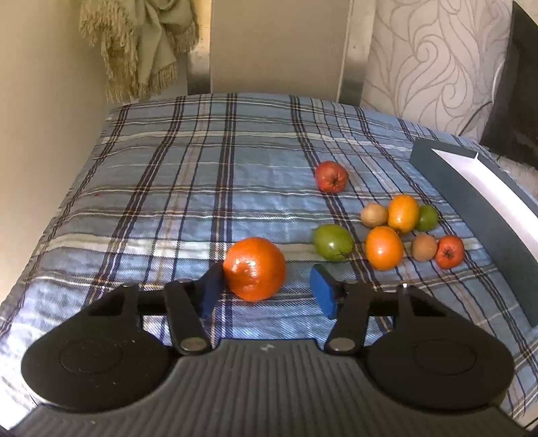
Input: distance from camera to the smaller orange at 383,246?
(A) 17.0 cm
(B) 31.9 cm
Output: A
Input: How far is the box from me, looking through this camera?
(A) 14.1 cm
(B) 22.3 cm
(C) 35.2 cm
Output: B
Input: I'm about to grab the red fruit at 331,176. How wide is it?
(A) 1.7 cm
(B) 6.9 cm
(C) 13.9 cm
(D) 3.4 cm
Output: D
